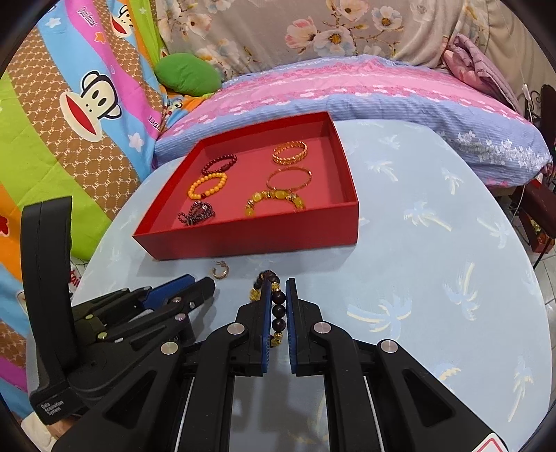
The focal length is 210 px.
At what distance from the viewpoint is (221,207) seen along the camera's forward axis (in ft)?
0.908

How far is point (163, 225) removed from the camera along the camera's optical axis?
0.856 feet

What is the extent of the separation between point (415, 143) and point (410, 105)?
0.168 meters

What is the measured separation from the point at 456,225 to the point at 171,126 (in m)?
0.783

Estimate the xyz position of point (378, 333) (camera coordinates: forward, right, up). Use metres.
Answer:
(0.133, 0.073, -0.072)

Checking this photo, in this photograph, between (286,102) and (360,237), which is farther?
(286,102)

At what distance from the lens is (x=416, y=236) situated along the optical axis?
174 millimetres

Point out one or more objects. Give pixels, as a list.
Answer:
- hoop earring [221, 269]
- dark bead bracelet [279, 309]

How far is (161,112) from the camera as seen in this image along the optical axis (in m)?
0.565

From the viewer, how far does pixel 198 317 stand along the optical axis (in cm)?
17.9

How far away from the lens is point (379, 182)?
0.232 metres

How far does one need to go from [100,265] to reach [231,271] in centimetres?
27.4

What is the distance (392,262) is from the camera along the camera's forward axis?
16.6cm

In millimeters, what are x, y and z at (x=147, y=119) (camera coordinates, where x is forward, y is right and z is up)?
(494, -396, 346)

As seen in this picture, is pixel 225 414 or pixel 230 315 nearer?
pixel 225 414

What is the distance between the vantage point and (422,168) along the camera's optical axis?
0.231 metres

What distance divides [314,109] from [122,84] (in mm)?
577

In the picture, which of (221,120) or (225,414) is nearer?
(225,414)
